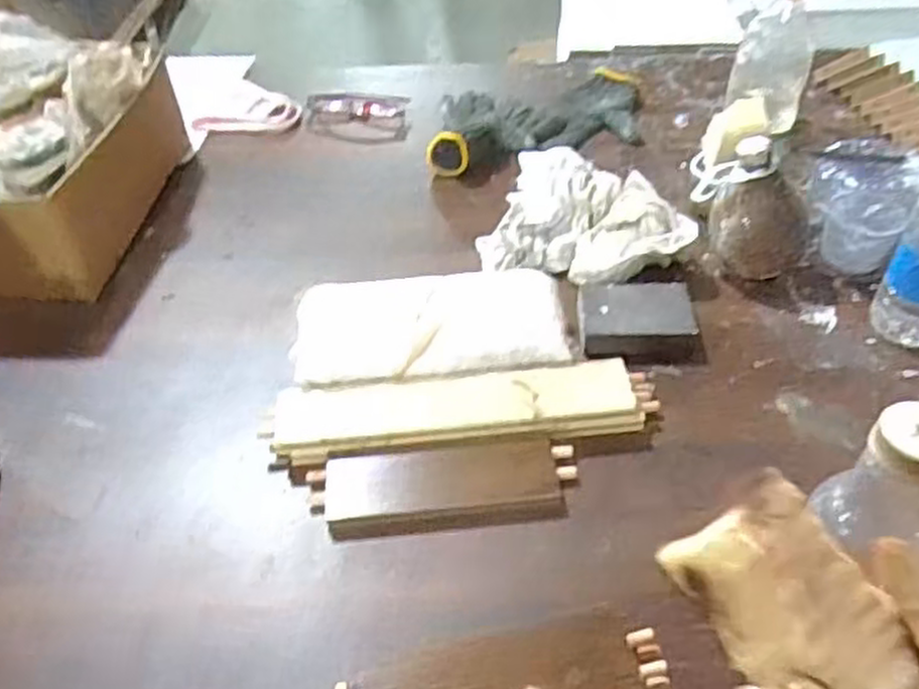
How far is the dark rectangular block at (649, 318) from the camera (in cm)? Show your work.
Endpoints: (579, 323), (698, 323)
Real size ≈ 10.7 cm
Apparent size = 698 − 579 = 119 px
Focal length ≈ 790 px
Depth = focal length × real size / apparent size = 790 × 10.7 / 119 = 71.0 cm
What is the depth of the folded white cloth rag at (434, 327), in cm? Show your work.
Endpoints: (295, 337), (564, 315)
Real size ≈ 23.7 cm
Apparent size = √((564 − 295)² + (337 − 315)²) = 270 px
Depth = focal length × real size / apparent size = 790 × 23.7 / 270 = 69.3 cm
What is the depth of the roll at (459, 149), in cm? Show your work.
Endpoints: (447, 130), (447, 178)
Real size ≈ 5.5 cm
Apparent size = 178 − 130 = 48 px
Depth = focal length × real size / apparent size = 790 × 5.5 / 48 = 90.5 cm
